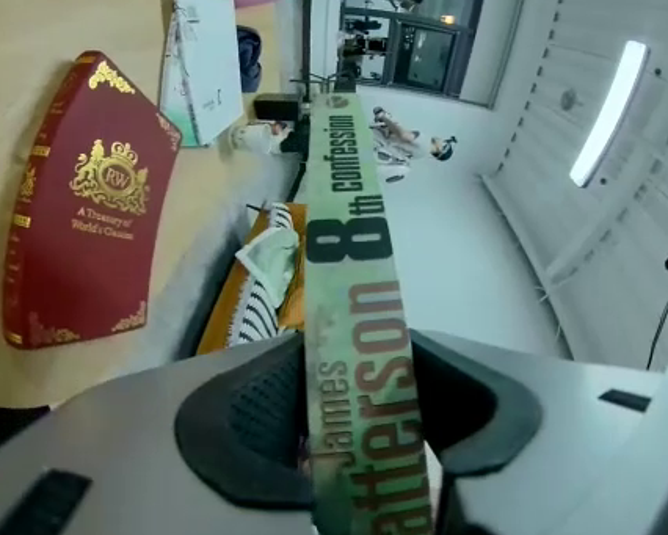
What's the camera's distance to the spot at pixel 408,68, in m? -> Approximately 2.267m.
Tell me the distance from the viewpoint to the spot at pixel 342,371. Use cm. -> Around 9.5cm.
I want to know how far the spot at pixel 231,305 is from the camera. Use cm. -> Roughly 108.6cm.
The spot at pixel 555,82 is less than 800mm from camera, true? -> No
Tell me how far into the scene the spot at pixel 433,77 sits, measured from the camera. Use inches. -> About 90.5in.
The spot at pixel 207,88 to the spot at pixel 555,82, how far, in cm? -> About 339.8cm, straight-line.
